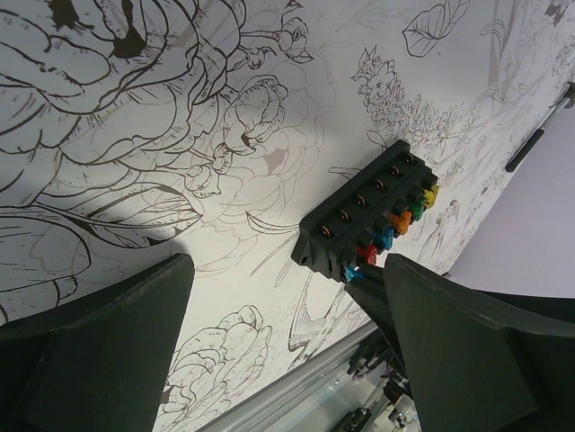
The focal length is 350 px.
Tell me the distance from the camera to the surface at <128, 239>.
~12.6 cm
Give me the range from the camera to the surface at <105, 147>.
~10.2 cm
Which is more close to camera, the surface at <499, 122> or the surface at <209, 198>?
the surface at <209, 198>
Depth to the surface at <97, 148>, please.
~10.1 cm
